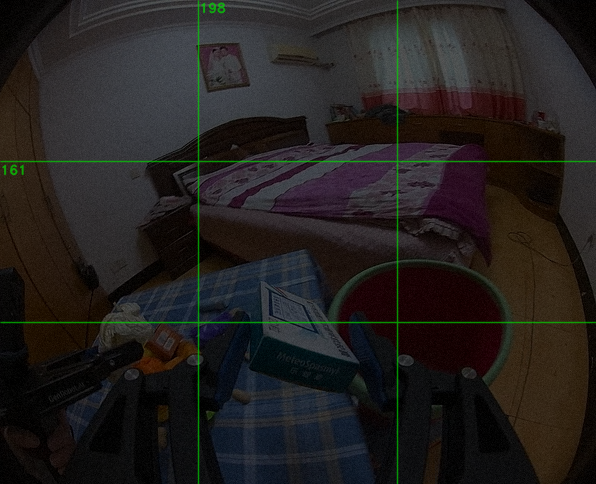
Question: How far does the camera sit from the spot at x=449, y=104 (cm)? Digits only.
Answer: 189.1

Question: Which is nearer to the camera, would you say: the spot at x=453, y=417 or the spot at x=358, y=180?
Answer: spot at x=453, y=417

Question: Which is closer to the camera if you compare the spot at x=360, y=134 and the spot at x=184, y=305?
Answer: spot at x=184, y=305

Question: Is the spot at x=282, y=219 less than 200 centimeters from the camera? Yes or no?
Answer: Yes

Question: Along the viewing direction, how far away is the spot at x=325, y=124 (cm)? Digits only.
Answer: 306.7

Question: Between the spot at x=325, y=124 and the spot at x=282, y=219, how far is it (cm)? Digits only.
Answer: 285.8

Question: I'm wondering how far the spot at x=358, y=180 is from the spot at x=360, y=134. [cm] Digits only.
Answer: 229.5

